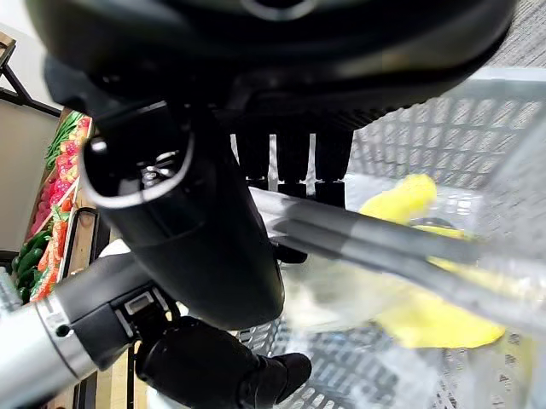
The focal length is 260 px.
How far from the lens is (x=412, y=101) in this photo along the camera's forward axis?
6.2cm

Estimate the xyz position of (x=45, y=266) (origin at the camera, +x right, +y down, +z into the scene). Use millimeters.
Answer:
(-697, 164, 788)

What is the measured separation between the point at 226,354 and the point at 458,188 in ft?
0.99

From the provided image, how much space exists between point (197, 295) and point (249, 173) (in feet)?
0.20

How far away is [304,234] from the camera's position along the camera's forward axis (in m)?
0.11

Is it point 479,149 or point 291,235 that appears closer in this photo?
point 291,235

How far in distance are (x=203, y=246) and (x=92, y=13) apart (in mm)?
48

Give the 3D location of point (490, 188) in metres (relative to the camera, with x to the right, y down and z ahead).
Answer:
(0.227, -0.025, 0.265)

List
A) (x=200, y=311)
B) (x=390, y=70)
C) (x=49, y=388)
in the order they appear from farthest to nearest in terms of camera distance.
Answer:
(x=49, y=388) → (x=200, y=311) → (x=390, y=70)

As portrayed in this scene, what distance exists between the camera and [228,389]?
14.0 cm

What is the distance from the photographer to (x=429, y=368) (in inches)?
10.05

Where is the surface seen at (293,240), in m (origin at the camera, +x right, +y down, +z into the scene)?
(0.009, 0.012, 0.107)

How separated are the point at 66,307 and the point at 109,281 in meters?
0.02

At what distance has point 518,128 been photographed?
0.657 ft

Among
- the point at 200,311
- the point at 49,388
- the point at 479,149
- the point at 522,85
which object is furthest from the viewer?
the point at 479,149

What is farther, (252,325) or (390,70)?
(252,325)

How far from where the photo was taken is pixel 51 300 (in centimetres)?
13.2

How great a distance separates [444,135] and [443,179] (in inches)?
2.75

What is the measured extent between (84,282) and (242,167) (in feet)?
0.35

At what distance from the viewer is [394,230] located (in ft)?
0.34

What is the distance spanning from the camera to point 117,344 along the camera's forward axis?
0.432 feet

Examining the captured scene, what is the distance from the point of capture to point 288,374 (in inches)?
7.15

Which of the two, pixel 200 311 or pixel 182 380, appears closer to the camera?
pixel 200 311
